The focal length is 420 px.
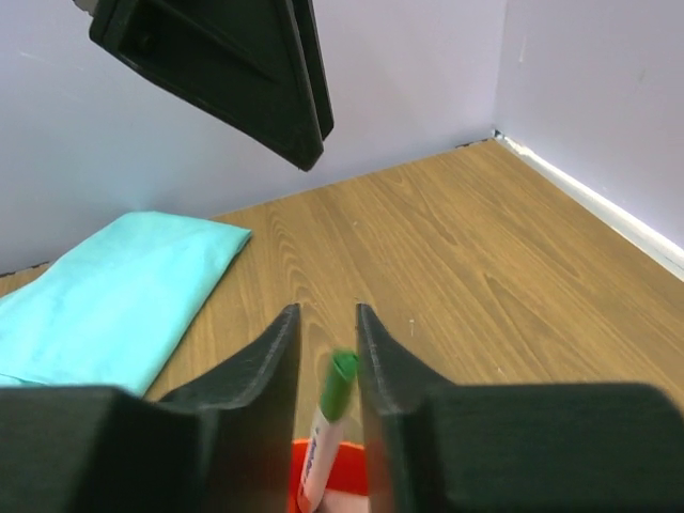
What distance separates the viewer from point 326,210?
50.9cm

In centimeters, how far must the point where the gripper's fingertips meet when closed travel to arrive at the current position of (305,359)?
21.6

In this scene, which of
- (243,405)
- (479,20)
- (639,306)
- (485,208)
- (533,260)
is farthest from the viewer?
(479,20)

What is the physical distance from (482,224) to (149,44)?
1.238ft

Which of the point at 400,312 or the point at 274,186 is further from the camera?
the point at 274,186

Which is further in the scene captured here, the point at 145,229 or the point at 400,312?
the point at 145,229

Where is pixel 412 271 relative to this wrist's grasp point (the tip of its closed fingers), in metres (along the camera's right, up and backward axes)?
(0.072, 0.007, -0.263)

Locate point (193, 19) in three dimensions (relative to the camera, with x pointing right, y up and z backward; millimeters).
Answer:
(-50, 79, -137)

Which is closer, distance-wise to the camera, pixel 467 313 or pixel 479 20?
pixel 467 313

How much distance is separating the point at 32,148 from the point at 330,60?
1.176 ft

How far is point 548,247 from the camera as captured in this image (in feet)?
1.35

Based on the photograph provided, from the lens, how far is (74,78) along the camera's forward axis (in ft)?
1.45

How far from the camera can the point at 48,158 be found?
1.582ft

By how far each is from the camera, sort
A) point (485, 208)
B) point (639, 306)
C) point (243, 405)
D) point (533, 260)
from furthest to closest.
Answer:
point (485, 208), point (533, 260), point (639, 306), point (243, 405)

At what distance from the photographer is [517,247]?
16.46 inches

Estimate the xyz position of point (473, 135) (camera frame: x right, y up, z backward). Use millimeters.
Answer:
(195, 186, -631)

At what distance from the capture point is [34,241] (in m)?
0.54

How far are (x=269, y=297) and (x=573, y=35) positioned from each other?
42.2 centimetres

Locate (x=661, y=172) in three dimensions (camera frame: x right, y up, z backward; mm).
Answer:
(300, 82, -394)

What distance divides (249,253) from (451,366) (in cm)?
25.1

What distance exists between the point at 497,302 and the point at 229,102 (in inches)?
11.58

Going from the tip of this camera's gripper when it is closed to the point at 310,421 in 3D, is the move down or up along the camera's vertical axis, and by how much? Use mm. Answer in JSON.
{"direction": "down", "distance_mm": 101}

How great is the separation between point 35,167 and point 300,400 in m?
0.42

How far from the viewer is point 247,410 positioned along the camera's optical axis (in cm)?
7.0

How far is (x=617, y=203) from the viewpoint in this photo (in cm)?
45.4

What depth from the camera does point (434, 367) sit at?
33.1 cm

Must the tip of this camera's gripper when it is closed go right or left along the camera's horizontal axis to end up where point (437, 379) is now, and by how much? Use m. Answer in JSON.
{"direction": "right", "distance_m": 0.024}
